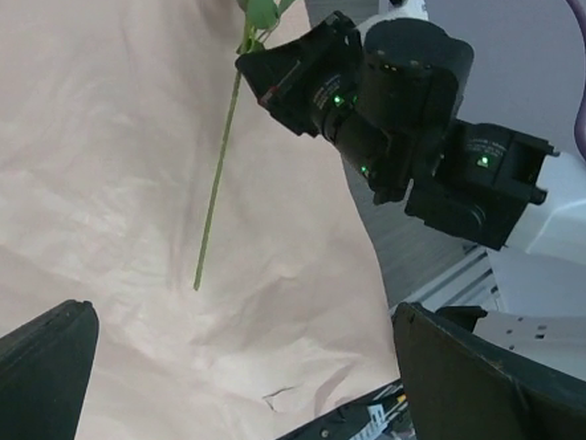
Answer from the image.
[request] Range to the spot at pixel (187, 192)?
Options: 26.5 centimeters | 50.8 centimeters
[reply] 50.8 centimeters
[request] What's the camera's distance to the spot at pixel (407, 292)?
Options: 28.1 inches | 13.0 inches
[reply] 28.1 inches
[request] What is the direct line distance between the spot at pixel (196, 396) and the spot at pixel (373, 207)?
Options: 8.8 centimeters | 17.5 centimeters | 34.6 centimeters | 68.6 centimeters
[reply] 34.6 centimeters
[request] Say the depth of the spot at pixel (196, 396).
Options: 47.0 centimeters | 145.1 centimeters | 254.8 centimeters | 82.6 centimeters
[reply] 47.0 centimeters
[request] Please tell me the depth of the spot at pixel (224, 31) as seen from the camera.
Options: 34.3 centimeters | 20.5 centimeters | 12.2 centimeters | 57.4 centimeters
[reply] 57.4 centimeters
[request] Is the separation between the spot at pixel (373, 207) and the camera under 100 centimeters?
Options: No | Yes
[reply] Yes
